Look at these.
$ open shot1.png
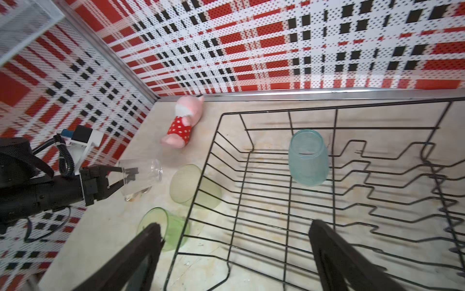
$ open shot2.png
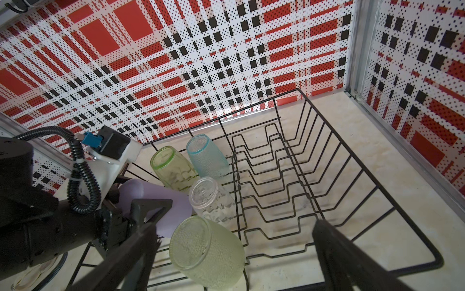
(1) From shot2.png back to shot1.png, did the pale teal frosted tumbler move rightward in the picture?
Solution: Yes.
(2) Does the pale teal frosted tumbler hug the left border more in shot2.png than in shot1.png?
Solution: Yes.
